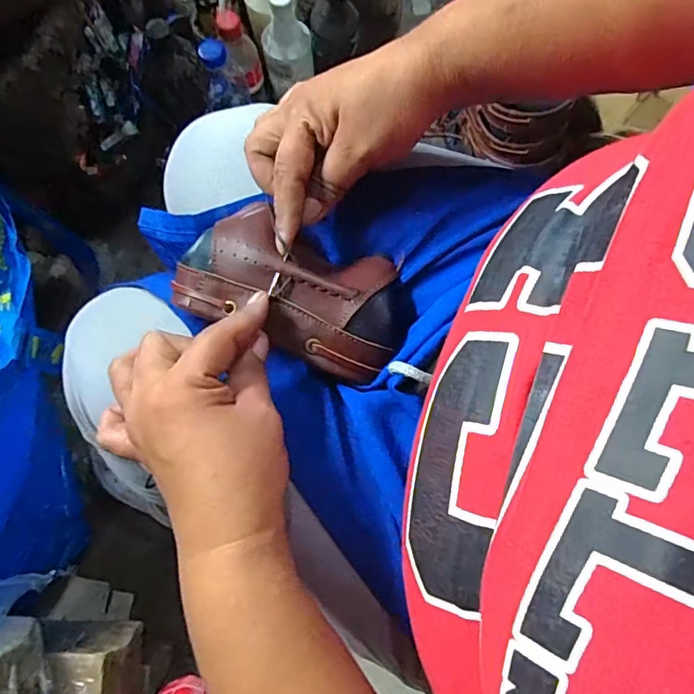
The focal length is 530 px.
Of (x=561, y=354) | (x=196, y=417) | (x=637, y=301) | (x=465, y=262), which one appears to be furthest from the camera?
(x=465, y=262)

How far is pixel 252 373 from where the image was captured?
27.8 cm

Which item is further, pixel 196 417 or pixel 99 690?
pixel 99 690

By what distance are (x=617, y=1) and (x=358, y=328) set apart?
204 millimetres

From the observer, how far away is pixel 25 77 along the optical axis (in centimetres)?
52.5

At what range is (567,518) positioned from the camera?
0.474 ft

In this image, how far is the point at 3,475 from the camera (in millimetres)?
495

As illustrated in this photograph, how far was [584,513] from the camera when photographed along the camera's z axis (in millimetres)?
142

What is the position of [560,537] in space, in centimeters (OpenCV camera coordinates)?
(5.8, 5.2, 14.4)

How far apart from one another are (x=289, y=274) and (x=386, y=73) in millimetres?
119

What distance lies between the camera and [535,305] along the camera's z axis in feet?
0.69

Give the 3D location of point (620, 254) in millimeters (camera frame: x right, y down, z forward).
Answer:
(84, -28, 162)

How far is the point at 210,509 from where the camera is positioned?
233 millimetres

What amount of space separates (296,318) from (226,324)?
0.05 m

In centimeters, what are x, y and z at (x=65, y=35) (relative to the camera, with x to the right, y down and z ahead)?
(-28.9, -32.0, 54.3)

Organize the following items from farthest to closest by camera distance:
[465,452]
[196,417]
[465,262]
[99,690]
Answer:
[99,690], [465,262], [196,417], [465,452]

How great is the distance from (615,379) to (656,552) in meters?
0.05

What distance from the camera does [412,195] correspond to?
13.69 inches

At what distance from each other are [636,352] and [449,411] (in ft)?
0.30

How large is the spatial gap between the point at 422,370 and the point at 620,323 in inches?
6.10

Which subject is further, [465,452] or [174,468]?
[174,468]

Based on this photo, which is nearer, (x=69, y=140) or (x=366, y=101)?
(x=366, y=101)

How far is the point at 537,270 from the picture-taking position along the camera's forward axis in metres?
0.22
